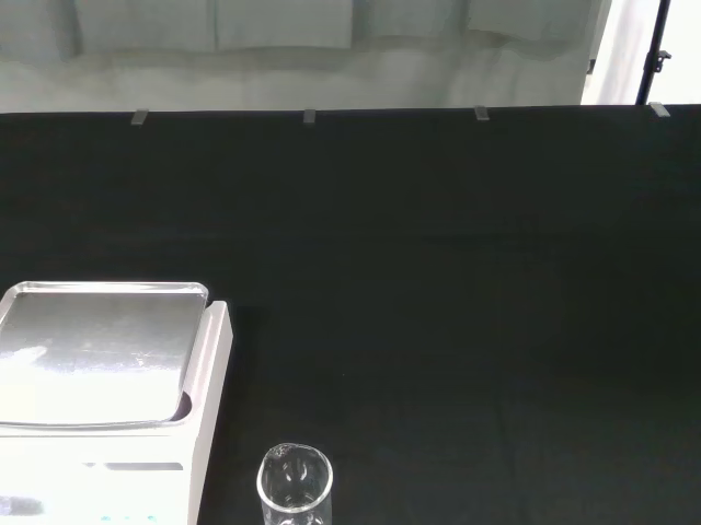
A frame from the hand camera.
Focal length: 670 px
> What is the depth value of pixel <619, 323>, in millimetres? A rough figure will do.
693
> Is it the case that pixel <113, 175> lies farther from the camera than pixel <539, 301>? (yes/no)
yes
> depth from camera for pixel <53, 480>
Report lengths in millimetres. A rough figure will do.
499
